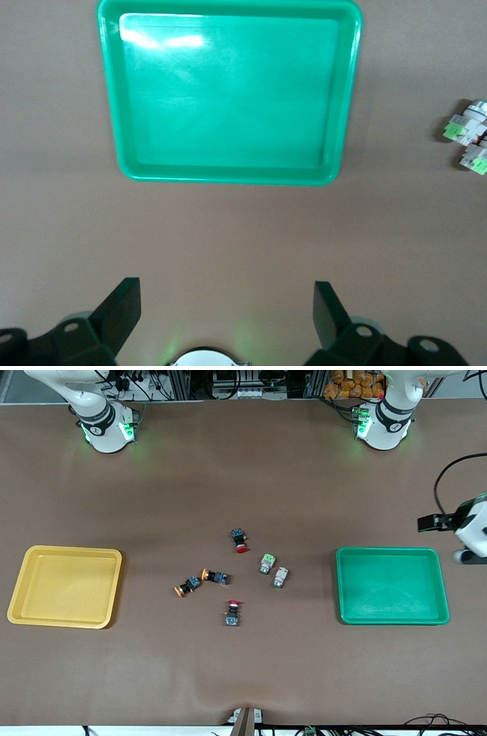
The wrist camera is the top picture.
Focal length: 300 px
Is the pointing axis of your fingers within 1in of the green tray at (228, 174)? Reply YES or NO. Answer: NO
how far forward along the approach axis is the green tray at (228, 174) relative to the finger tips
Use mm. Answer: 304mm
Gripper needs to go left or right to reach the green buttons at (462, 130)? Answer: right
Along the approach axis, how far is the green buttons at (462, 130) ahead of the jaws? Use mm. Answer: 268mm
